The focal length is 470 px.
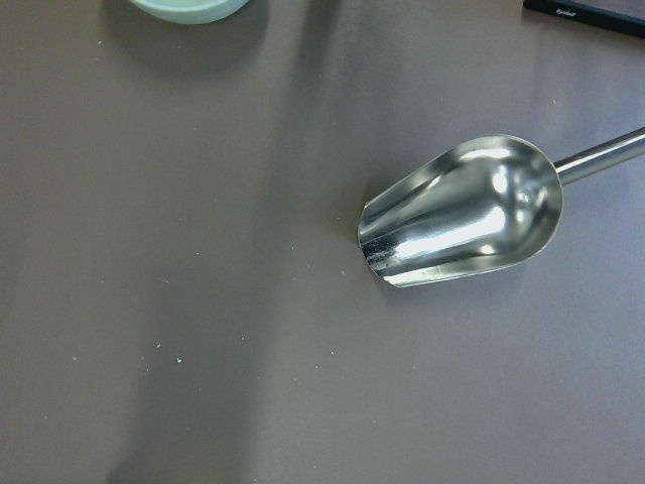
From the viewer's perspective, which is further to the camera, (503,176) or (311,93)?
(311,93)

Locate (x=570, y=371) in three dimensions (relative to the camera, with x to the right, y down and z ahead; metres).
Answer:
(0.194, 0.103, 0.365)

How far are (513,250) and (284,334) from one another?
18.2cm

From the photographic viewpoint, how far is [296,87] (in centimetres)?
37.6

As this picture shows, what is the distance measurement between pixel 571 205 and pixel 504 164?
0.263 ft

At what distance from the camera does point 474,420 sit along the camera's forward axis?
36.0 cm

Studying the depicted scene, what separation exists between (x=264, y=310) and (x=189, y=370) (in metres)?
0.073

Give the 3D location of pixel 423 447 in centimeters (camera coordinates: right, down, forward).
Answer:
(7.7, 15.9, 35.8)

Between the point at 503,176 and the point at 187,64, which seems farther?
the point at 187,64

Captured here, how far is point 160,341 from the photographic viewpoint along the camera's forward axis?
0.358 metres

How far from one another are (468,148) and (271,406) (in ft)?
0.796

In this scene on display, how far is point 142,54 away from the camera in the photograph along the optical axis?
0.375m

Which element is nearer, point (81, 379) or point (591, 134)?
point (81, 379)

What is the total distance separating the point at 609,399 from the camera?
364 mm

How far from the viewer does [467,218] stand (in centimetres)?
34.8

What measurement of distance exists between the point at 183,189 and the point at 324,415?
8.16 inches

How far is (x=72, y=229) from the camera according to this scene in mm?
363

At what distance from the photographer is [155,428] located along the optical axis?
353mm

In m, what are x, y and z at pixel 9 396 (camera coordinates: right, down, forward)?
(-0.238, 0.118, 0.351)

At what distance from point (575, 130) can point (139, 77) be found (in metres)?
0.356

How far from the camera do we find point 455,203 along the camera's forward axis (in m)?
0.348
